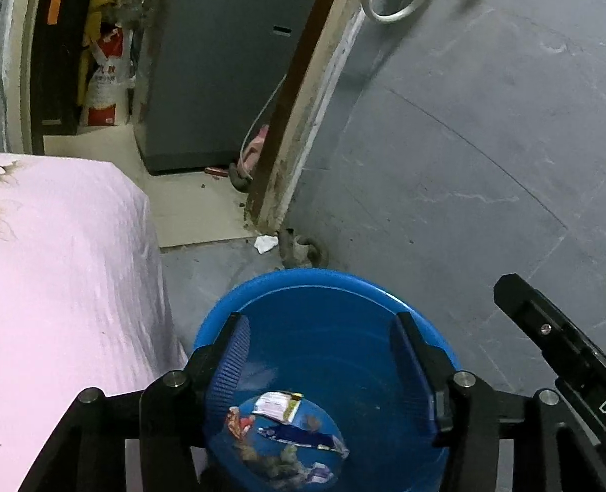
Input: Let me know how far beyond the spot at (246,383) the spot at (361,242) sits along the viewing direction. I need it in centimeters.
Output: 39.0
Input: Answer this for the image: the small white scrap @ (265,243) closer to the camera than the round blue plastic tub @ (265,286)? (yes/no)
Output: no
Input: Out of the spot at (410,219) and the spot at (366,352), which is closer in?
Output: spot at (366,352)
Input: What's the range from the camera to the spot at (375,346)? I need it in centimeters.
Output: 37.1
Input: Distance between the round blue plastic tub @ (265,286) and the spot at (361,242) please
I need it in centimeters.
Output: 53.4
